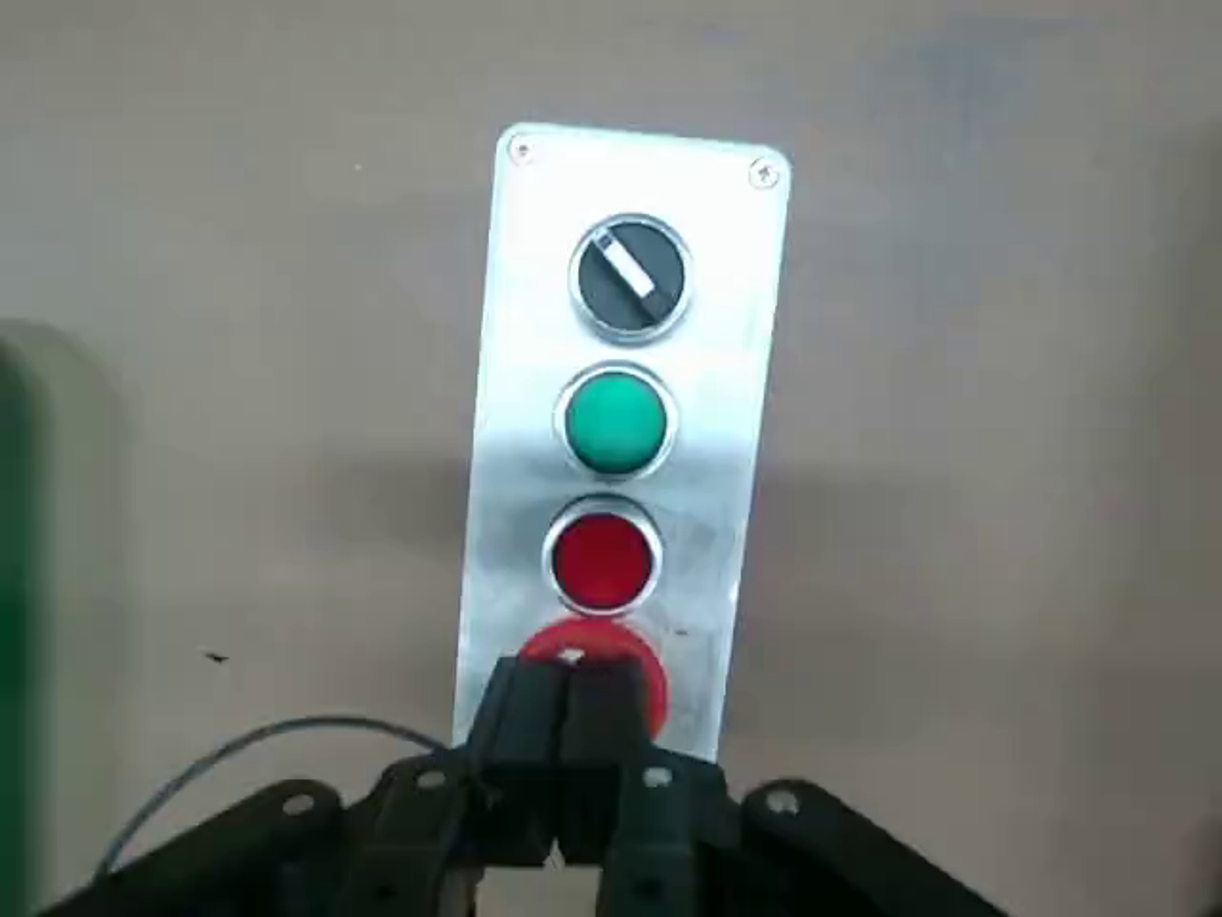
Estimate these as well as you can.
At which pixel can you see a button box, and how far away, in cm? Answer: (736, 383), 18.1 cm
Find a black knob and give the pixel. Answer: (631, 277)
For the green button, is its width over 1.3 cm? Yes or no? Answer: yes
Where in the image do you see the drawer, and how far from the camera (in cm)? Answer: I can't tell, because I don't see any drawer.
Can you see the big red button? Yes or no? Answer: yes
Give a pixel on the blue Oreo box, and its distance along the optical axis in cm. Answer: No blue Oreo box in view, so I can't say.
